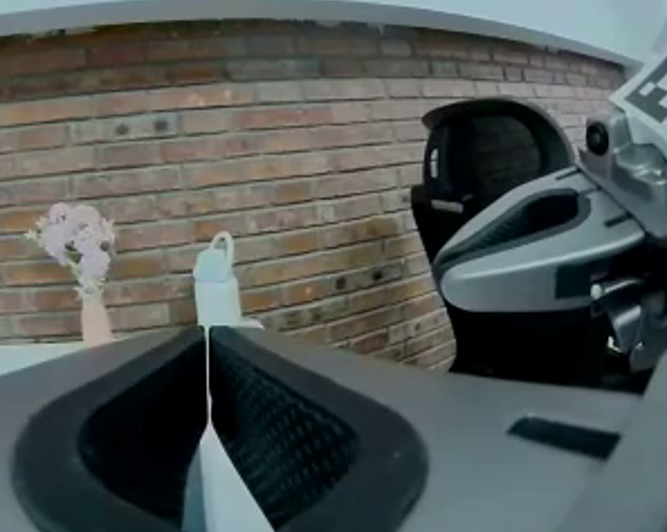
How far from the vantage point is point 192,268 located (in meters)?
0.695

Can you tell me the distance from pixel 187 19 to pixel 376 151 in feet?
1.838

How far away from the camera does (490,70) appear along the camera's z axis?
3.418ft

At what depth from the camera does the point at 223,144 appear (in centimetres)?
66.8

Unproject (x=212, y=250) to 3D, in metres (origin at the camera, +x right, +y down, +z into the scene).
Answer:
(-0.224, -0.023, 0.620)

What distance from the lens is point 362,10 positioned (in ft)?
2.143

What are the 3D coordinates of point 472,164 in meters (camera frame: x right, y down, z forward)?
(0.236, -0.154, 0.565)

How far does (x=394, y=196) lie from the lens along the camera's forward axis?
0.912 meters

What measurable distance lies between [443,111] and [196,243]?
54.5 cm

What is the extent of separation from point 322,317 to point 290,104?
0.520 metres

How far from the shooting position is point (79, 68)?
0.476 metres

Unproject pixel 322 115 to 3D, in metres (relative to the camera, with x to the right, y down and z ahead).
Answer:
(-0.012, -0.352, 0.768)

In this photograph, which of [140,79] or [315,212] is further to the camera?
[315,212]

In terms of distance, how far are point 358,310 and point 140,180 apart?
62.0 centimetres

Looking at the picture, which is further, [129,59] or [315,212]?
[315,212]

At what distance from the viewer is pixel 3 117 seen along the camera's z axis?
0.421 m

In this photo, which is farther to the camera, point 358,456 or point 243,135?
point 243,135

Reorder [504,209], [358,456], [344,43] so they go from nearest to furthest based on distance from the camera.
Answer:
[358,456], [504,209], [344,43]

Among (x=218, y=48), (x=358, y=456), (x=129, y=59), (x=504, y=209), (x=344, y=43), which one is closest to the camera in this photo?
(x=358, y=456)

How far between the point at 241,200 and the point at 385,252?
0.405 meters

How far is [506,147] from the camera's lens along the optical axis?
0.527 metres

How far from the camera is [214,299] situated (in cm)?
61.6

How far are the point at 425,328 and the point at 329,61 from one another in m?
0.779
